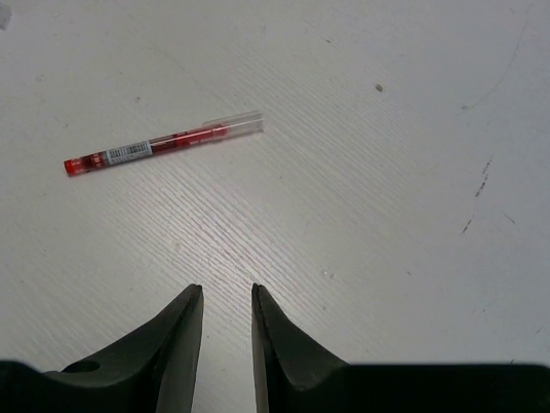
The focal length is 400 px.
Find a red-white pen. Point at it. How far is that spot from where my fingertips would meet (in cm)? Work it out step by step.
Where the fingertips would meet: pixel (226, 295), depth ≈ 14.9 cm
Red-white pen: pixel (246, 123), depth ≈ 29.6 cm
Forward = object depth - fingertip depth = 29.6 - 14.9 = 14.7 cm
Right of the fingertips ≈ 0.9 cm
Down from the fingertips ≈ -11.0 cm
Total distance = √(forward² + right² + down²) = √(14.7² + 0.9² + (-11.0)²) = 18.4 cm
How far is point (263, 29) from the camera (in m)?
0.315
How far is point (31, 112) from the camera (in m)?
0.277
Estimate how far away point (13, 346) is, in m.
0.245
